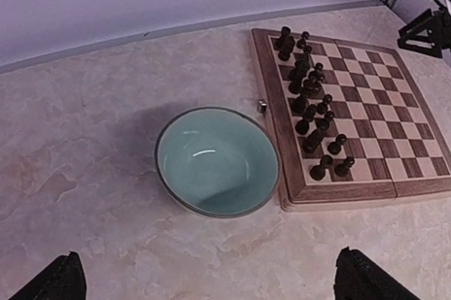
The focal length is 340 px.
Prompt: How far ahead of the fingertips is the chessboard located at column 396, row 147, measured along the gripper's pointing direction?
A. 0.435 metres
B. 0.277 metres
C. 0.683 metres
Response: B

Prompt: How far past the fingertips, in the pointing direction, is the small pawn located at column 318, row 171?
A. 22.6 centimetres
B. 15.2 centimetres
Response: A

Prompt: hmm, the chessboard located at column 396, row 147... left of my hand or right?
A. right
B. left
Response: A

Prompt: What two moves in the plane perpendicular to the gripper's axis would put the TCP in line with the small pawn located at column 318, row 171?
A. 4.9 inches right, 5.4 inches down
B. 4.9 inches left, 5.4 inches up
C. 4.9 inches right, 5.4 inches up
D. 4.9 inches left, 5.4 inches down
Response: A

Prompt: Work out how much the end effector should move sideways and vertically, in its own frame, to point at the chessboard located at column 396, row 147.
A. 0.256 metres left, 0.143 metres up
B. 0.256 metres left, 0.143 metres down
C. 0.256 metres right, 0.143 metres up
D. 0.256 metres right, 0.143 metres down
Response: D

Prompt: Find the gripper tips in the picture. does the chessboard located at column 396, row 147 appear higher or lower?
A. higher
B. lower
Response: A

